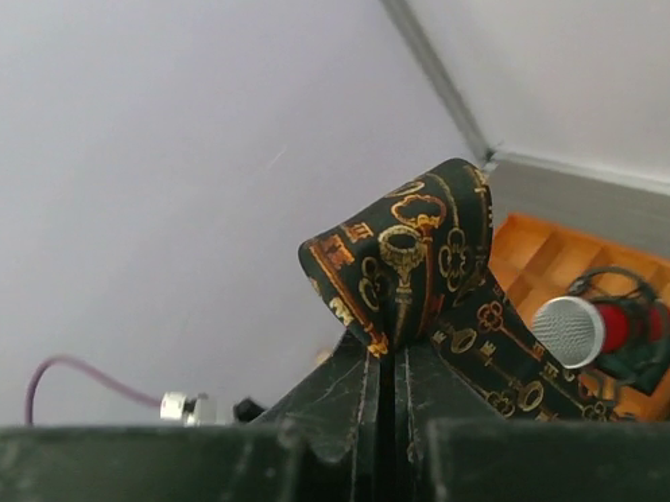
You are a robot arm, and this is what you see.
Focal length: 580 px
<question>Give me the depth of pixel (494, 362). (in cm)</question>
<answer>Approx. 15.5 centimeters</answer>
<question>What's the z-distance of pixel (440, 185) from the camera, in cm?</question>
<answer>Approx. 12.1 centimeters</answer>
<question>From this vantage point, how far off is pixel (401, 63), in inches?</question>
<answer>Approx. 38.3 inches</answer>
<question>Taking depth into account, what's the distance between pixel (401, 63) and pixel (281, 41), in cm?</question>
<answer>Approx. 22.2 centimeters</answer>
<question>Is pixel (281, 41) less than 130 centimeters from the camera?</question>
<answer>Yes</answer>
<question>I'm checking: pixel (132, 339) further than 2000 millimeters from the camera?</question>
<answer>No</answer>
